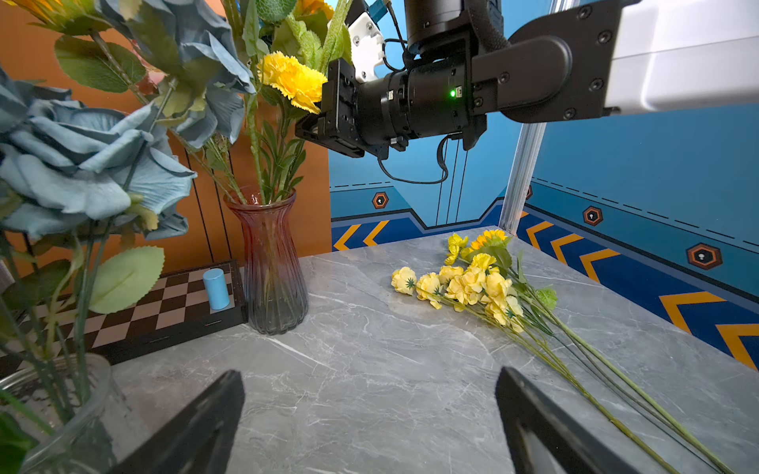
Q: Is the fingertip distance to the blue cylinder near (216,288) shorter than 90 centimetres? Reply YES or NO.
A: YES
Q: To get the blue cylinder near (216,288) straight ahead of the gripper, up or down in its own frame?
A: down
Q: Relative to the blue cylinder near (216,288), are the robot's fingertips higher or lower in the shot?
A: lower
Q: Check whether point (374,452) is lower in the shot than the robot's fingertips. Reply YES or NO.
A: YES
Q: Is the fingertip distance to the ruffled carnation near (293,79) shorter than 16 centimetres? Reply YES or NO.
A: NO
